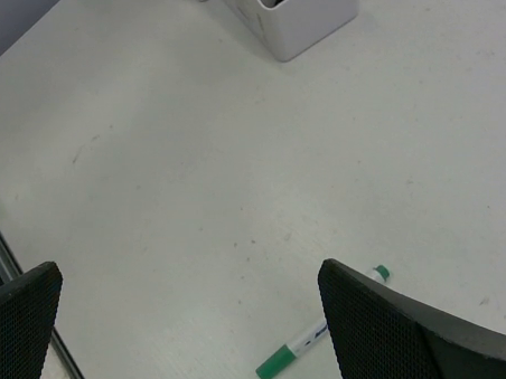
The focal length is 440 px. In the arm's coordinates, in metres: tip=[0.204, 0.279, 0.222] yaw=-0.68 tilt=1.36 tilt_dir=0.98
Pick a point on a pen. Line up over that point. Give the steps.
Pen: pixel (302, 341)
Spot straight below the gripper: (296, 349)
Gap right in the picture: about 0.005 m
Gap up in the picture: about 0.005 m
Picture right, in the arm's axes = (cos(yaw), sin(yaw)) = (cos(-0.68), sin(-0.68)) = (0.778, -0.629)
Picture up, in the arm's axes = (-sin(yaw), cos(yaw)) = (0.629, 0.778)
Move = gap right * picture right + gap up * picture up = 0.005 * (0.778, -0.629) + 0.005 * (0.629, 0.778) = (0.007, 0.001) m
New position = tip + move = (0.204, 0.279) + (0.007, 0.001) = (0.211, 0.280) m
Distance to move = sqrt(0.007^2 + 0.001^2) = 0.007 m
Lined up already (within 0.02 m)? 0.007 < 0.02, so yes
